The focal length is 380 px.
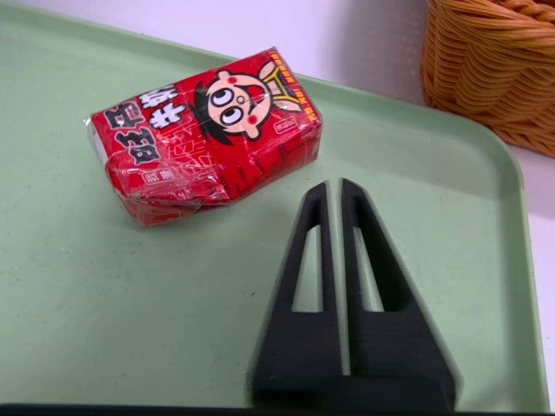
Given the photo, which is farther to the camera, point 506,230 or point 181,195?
point 506,230

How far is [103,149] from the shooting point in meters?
0.153

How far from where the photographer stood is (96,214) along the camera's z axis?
0.166 metres

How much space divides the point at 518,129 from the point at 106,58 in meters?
0.229

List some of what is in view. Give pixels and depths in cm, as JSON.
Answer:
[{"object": "packet", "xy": [203, 135], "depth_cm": 15.9}]

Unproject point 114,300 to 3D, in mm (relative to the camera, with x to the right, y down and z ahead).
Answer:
(-63, 36, 148)

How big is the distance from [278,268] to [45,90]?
0.152 m

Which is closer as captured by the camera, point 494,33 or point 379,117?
point 494,33

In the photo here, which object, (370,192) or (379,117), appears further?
(379,117)

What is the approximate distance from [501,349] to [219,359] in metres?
0.115

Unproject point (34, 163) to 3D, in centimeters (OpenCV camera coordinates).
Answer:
(-11.0, -2.0, 17.7)

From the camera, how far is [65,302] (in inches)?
5.77

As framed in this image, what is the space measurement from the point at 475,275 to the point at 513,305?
19 mm

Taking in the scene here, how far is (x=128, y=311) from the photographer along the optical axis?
14.6 centimetres

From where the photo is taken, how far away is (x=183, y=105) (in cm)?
16.0

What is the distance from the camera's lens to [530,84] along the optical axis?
0.511ft

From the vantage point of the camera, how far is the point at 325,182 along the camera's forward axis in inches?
5.58

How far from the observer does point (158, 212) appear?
155 millimetres
